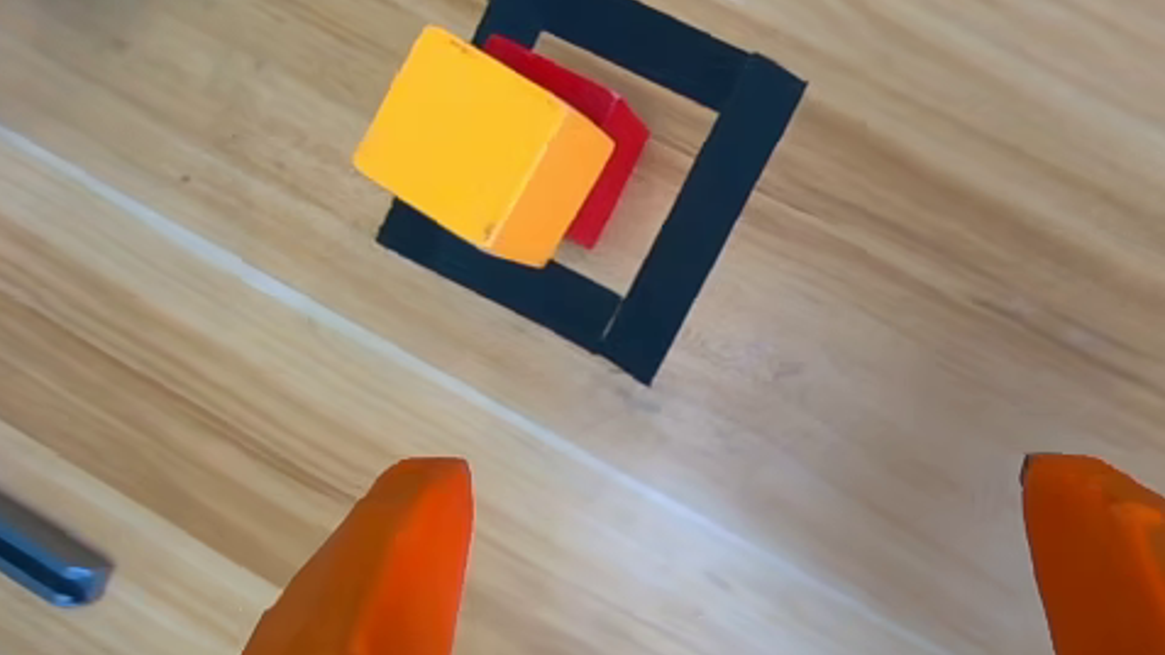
Prompt: To pick up the yellow cube seen at column 484, row 150, how wide is it across?
Response: roughly 5.3 centimeters

Prompt: Guess how far the yellow cube seen at column 484, row 150 is from the lens.
Response: Close to 22.1 centimeters.

Prompt: Tell me the distance between the camera and the tape square seen at column 707, row 223.
Response: The tape square seen at column 707, row 223 sits about 29.1 centimeters away.

